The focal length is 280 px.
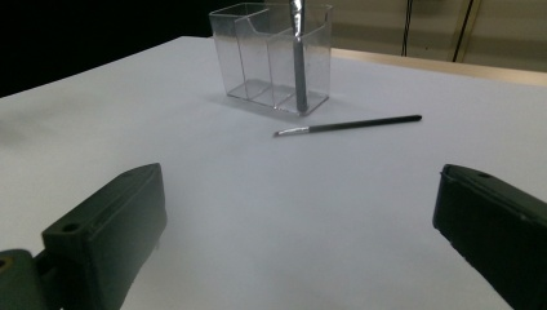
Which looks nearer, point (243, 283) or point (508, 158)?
point (243, 283)

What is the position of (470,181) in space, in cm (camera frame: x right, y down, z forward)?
(4.9, 0.7, 7.0)

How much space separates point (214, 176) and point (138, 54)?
1.489ft

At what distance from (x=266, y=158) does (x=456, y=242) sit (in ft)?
0.626

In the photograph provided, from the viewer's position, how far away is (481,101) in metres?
0.296

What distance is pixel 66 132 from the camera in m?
0.335

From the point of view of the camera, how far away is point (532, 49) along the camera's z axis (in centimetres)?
110.8

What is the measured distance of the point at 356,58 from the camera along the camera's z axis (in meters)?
0.490

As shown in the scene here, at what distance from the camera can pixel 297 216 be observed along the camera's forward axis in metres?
0.199

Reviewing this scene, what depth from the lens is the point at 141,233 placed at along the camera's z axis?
7.2cm

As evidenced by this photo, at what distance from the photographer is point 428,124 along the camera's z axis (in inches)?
10.73

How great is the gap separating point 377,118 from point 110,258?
278mm

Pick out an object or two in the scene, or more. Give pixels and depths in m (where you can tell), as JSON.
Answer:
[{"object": "thin black brush", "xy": [348, 124], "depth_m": 0.280}, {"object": "dark makeup brush", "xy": [298, 58], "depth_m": 0.269}, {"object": "clear plastic organizer", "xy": [274, 54]}]

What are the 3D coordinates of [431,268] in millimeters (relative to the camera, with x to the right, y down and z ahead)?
(91, 65, 159)

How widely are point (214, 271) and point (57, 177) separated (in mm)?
199

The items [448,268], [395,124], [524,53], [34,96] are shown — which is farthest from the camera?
[524,53]

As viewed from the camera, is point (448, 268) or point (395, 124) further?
point (395, 124)

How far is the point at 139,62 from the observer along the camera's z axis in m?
0.526
